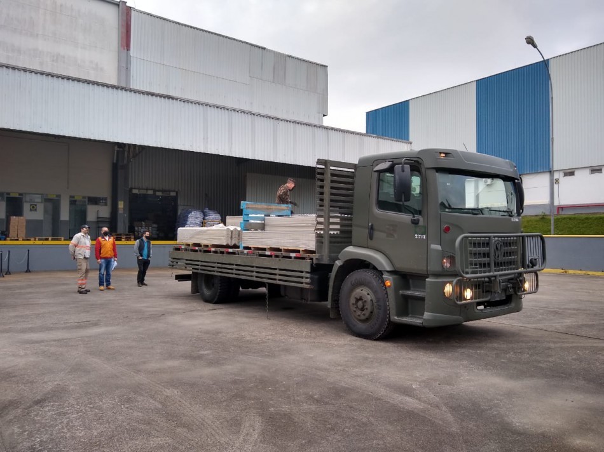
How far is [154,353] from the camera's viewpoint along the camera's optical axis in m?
5.87

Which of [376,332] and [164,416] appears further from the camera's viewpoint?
[376,332]

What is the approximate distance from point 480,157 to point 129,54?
21211 mm

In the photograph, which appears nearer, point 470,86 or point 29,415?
point 29,415

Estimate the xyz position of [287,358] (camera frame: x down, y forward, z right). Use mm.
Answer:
(1592, 5664, -171)

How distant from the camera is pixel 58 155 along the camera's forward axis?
853 inches

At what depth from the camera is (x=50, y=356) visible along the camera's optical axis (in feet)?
18.7

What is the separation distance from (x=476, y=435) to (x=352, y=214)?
4007mm

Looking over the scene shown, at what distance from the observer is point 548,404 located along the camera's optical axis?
417 centimetres

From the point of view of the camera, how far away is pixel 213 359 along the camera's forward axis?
18.4ft

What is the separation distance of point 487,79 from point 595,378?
3554 centimetres

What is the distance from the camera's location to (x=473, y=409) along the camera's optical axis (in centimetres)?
407

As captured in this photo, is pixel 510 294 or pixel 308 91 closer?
pixel 510 294

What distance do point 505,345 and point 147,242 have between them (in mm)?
10215

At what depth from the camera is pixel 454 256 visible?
19.3ft

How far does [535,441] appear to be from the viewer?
11.3ft

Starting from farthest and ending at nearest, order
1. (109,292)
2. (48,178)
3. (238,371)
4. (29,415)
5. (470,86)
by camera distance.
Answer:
(470,86) > (48,178) > (109,292) > (238,371) > (29,415)

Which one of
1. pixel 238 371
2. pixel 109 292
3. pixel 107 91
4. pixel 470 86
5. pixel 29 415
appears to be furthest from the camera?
pixel 470 86

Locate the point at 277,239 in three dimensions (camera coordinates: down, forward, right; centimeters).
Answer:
(22, 799, -41)

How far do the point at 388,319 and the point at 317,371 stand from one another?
1.52 meters

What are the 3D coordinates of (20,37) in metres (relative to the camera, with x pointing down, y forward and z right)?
(-8.36, 20.94, -12.43)

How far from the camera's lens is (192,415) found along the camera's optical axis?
153 inches

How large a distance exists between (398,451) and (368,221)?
12.5 feet
